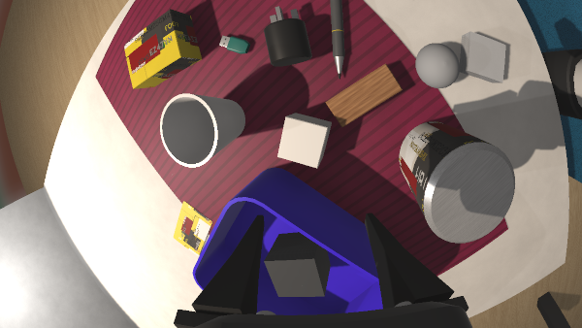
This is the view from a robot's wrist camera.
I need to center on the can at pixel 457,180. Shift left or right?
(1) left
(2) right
(2)
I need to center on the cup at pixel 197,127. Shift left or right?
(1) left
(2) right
(1)
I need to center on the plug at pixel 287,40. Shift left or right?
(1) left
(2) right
(1)
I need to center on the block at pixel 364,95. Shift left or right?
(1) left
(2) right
(2)
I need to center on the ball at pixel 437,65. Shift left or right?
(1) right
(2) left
(1)
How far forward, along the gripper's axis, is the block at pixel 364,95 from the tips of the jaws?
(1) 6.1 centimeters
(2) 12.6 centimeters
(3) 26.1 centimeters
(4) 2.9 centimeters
(2)
